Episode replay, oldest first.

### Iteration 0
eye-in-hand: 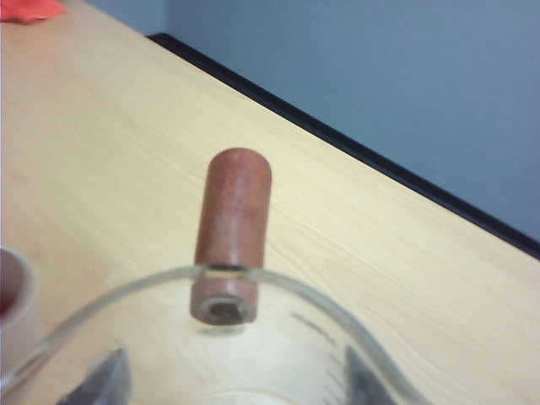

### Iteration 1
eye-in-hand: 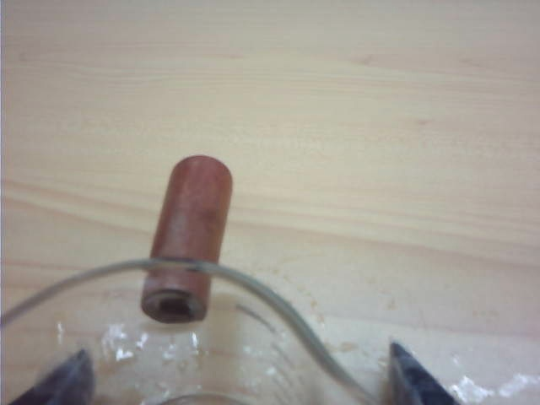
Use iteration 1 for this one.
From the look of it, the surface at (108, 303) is 127 millimetres from the camera.
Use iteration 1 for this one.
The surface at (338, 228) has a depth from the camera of 149 millimetres.
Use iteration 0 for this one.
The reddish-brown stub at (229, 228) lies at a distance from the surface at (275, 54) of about 1916 millimetres.
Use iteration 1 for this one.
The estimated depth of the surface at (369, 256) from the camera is 138 millimetres.
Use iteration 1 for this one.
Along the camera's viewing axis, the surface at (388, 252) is 139 millimetres out.
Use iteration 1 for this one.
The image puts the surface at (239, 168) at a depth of 179 millimetres.
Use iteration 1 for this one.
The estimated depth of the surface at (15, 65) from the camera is 278 millimetres.
